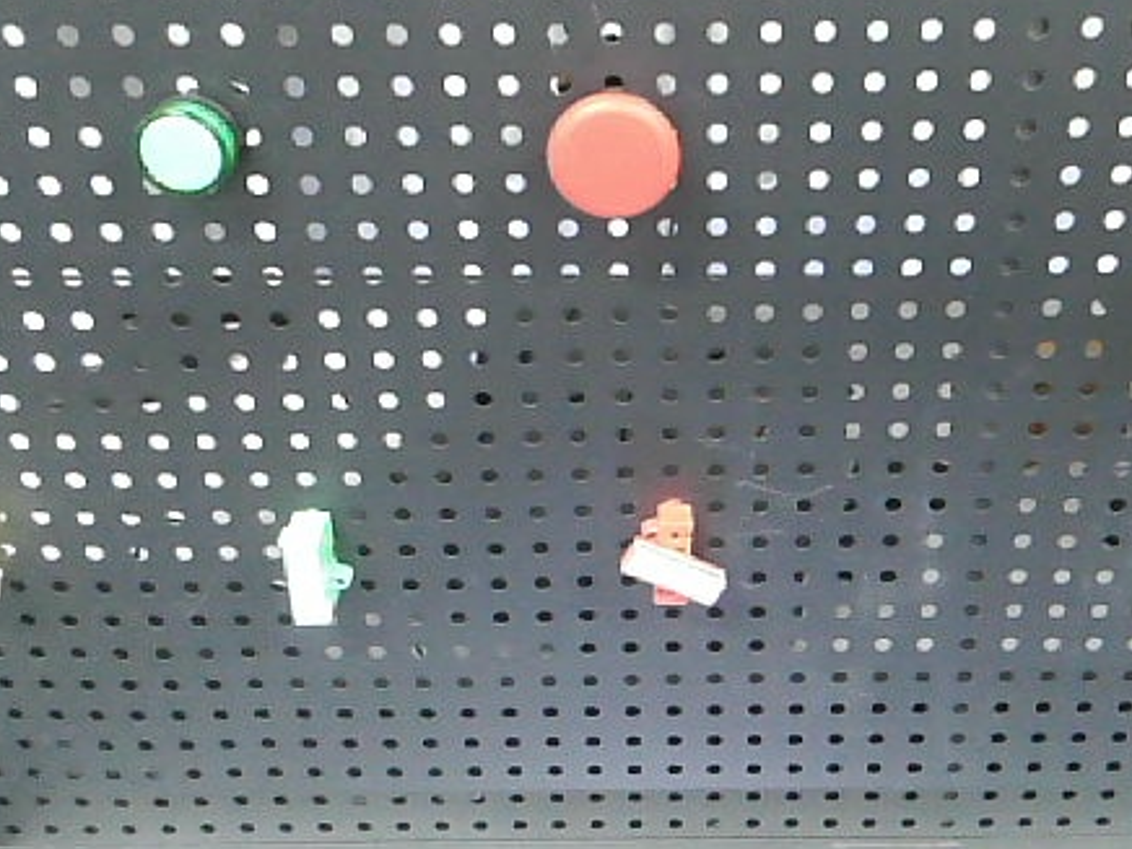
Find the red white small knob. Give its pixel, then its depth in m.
(663, 556), 0.448 m
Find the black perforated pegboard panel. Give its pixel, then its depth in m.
(466, 271), 0.410 m
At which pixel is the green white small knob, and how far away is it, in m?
(318, 575), 0.444 m
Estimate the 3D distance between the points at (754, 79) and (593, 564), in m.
0.190
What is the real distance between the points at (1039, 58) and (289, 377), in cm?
26.2
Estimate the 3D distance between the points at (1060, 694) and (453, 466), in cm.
25.2
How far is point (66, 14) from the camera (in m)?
0.375
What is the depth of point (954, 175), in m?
0.398
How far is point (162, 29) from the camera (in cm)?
37.9
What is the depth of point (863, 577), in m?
0.470
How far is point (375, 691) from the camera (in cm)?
49.4
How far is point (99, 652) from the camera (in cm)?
48.3
